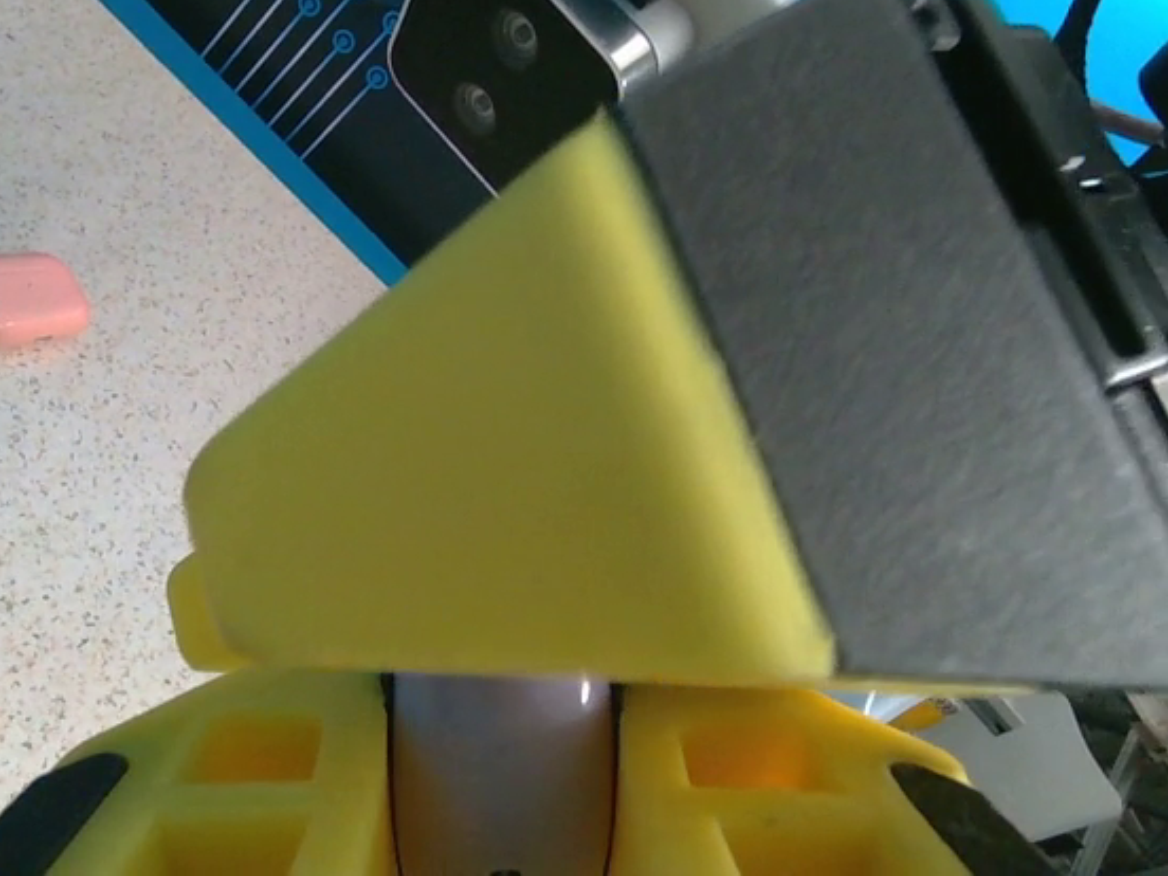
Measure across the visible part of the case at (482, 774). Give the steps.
Physical size ≈ 1.9 cm
Edge pixels: (392, 774), (614, 774)
Size in pixels = 614 − 392 = 222 px
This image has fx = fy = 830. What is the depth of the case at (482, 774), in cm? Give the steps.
Distance from the camera = focal length × physical size ÷ size in pixels = 830 × 1.9 ÷ 222 = 7.1 cm
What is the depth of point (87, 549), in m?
0.342
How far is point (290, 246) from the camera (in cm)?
58.6
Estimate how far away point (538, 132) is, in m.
0.147
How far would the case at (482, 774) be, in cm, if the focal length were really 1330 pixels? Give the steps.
Distance from the camera = focal length × physical size ÷ size in pixels = 1330 × 1.9 ÷ 222 = 11.4 cm
